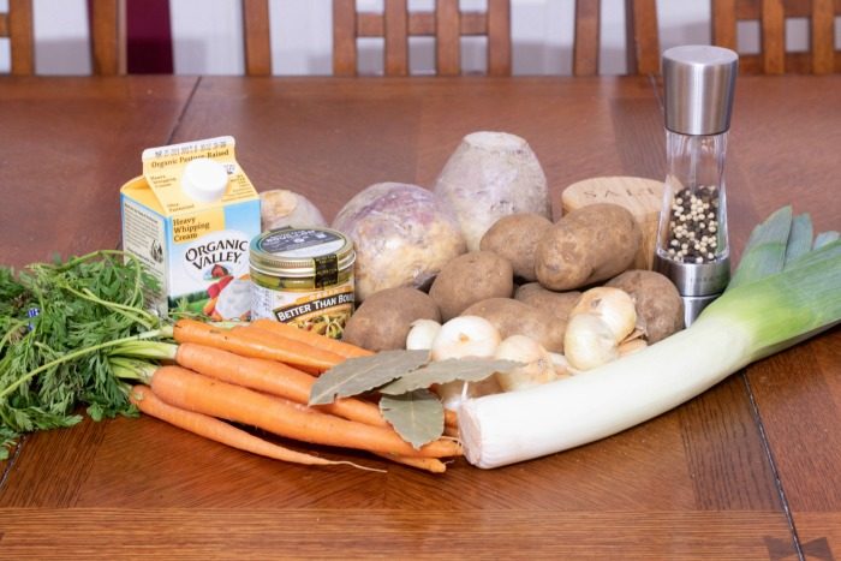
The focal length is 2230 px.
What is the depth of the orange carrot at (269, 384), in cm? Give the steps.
Endpoints: (177, 349), (380, 413)
Physical span ≈ 13.2 cm
Apparent span = √((380 - 177)² + (413 - 349)²) = 213 px
Distance = focal length × physical span / apparent span = 2230 × 13.2 / 213 = 138.2 cm
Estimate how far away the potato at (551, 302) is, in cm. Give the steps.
Endpoints: (517, 287), (574, 307)
Physical span ≈ 4.0 cm
Apparent span = √((574 - 517)² + (307 - 287)²) = 60 px
Distance = focal length × physical span / apparent span = 2230 × 4.0 / 60 = 148.7 cm
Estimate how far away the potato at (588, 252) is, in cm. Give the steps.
Endpoints: (537, 245), (640, 245)
Physical span ≈ 6.8 cm
Apparent span = 640 - 537 = 103 px
Distance = focal length × physical span / apparent span = 2230 × 6.8 / 103 = 147.2 cm
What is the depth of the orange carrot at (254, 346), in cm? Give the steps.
Endpoints: (173, 326), (339, 362)
Physical span ≈ 10.6 cm
Apparent span = √((339 - 173)² + (362 - 326)²) = 170 px
Distance = focal length × physical span / apparent span = 2230 × 10.6 / 170 = 139.0 cm
